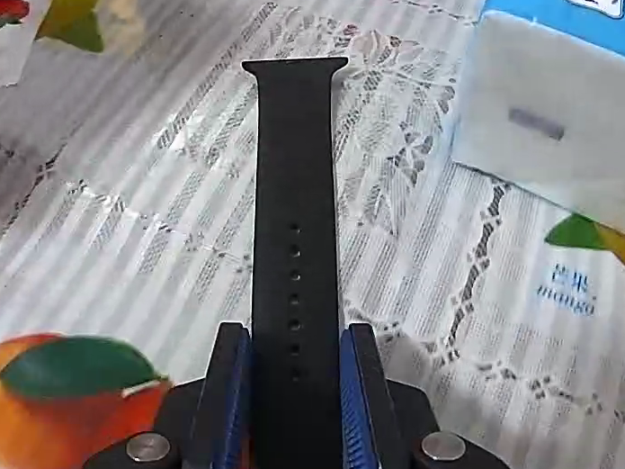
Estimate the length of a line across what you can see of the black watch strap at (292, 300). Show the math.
Real size ≈ 2.0 cm
Edge pixels: (253, 301), (339, 299)
Size in the image = √((339 − 253)² + (301 − 299)²) = 86 px
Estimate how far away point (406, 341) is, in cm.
12.6
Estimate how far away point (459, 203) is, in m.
0.145
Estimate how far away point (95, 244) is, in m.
0.142
